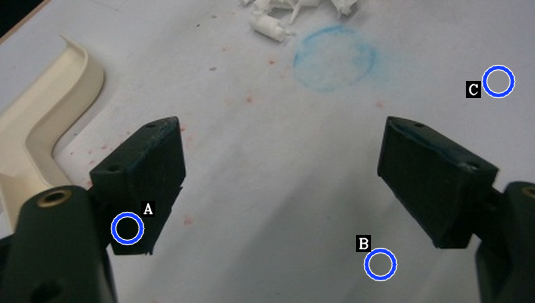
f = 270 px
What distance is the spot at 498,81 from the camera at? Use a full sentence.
The scene depth at the spot at 498,81 is 121 mm.
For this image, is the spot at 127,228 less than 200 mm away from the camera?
Yes
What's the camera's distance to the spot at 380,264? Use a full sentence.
The distance from the camera to the spot at 380,264 comes out to 103 mm.
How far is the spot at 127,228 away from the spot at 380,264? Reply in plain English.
Straight-line distance, the spot at 127,228 to the spot at 380,264: 88 mm.
